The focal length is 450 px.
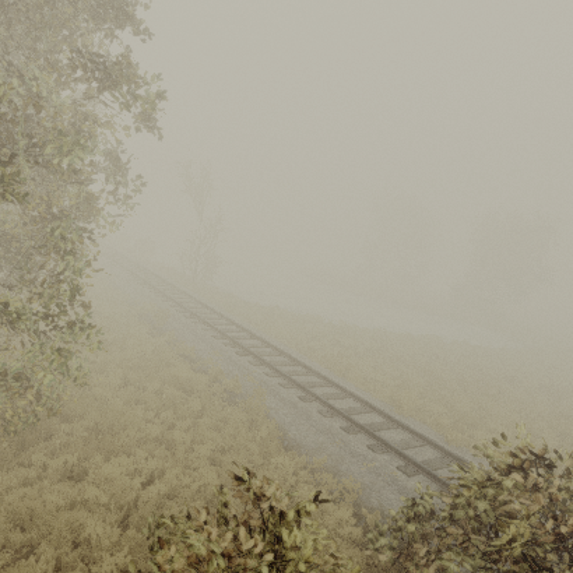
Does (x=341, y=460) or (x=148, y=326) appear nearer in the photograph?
(x=341, y=460)

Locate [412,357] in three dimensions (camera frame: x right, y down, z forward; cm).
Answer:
(686, 395, 2491)

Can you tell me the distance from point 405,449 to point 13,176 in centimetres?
1092

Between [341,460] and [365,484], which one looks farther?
[341,460]

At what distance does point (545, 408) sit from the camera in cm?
1914

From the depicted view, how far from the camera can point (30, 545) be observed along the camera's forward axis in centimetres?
668

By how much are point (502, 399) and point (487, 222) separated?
3140cm

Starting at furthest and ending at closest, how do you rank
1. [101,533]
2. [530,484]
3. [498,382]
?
1. [498,382]
2. [101,533]
3. [530,484]

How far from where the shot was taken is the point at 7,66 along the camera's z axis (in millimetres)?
6512

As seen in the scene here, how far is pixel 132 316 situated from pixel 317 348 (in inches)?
359

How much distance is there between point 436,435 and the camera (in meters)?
13.9

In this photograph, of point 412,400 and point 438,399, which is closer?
point 412,400

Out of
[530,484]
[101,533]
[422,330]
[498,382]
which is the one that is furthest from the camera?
[422,330]

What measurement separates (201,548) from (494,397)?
18496 mm

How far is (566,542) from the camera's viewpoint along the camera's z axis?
5693 mm

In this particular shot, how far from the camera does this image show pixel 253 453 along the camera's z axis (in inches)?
426

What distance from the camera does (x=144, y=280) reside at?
2648 cm

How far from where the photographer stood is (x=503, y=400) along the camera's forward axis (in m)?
20.5

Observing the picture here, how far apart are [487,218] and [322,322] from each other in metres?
28.2

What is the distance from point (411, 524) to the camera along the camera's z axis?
6989mm

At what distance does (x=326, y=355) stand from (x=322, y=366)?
97 centimetres
